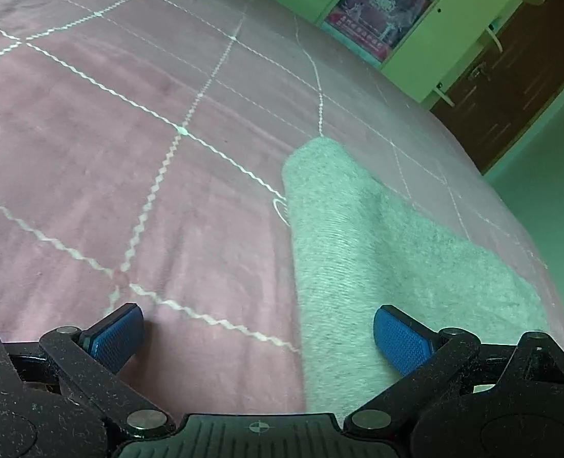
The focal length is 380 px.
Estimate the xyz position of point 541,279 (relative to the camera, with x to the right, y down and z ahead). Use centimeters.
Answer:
(63.3, 12.4, 77.3)

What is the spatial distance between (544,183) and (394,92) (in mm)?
2180

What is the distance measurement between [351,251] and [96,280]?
0.13 metres

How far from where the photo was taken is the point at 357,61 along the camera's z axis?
1.13 metres

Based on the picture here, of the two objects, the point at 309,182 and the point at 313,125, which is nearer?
the point at 309,182

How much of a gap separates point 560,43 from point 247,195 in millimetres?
3265

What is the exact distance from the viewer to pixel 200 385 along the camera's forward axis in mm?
148

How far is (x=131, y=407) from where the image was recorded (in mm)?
65

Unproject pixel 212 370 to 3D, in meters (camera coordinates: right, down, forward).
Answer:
(-0.030, 0.062, 0.157)

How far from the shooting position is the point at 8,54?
0.672 ft

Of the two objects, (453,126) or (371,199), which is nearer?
(371,199)

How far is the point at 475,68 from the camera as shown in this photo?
7.714ft

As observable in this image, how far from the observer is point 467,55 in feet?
7.35

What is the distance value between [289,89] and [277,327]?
382mm

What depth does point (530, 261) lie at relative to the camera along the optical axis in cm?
80.1

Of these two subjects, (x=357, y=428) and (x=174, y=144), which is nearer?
(x=357, y=428)

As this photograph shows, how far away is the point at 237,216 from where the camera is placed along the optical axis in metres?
0.24
